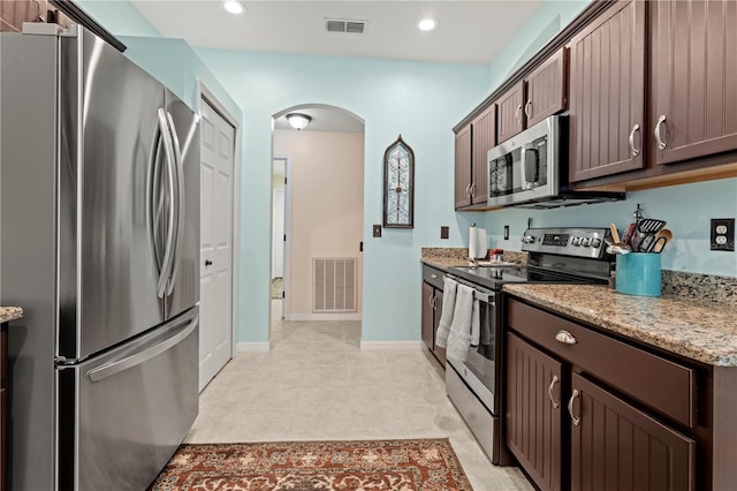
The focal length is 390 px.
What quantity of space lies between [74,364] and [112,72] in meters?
0.96

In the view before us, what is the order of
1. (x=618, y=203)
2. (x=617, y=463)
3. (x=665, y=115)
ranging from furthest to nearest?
(x=618, y=203), (x=665, y=115), (x=617, y=463)

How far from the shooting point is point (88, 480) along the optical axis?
1251 millimetres

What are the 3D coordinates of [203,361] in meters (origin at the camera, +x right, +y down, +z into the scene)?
(-1.18, 0.82, 2.75)

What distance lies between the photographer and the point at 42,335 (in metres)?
1.19

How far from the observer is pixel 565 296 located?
1516mm

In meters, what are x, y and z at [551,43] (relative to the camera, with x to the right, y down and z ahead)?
(0.99, -1.09, 2.09)

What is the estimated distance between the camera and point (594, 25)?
176cm

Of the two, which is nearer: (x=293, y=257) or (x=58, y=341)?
(x=58, y=341)

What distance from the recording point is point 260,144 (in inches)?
144

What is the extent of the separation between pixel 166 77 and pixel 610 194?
2631mm

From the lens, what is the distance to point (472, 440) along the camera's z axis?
2105 millimetres

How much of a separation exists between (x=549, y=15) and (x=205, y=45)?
291 cm

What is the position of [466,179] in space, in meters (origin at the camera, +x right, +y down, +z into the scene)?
(0.88, -0.59, 3.45)

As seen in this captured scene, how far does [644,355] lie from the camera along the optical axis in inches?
39.9

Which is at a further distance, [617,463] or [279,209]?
[279,209]

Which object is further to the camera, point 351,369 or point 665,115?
point 351,369

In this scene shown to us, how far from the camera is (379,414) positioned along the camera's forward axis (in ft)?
7.93

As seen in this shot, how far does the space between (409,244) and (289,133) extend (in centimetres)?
251

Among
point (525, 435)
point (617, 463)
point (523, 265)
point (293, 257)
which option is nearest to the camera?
point (617, 463)

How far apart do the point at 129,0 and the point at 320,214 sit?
2.96 meters

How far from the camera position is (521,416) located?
5.61 ft

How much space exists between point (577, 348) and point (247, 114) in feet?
11.1
